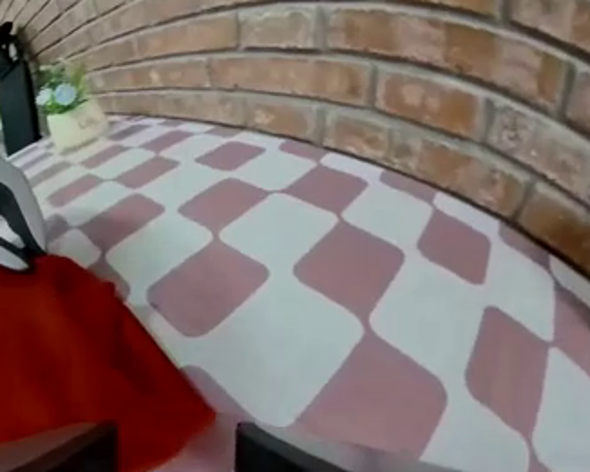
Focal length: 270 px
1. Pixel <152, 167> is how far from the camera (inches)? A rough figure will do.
13
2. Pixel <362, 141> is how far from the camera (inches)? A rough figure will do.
14
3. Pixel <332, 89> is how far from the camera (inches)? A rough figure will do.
13
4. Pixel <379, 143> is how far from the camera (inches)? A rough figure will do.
14
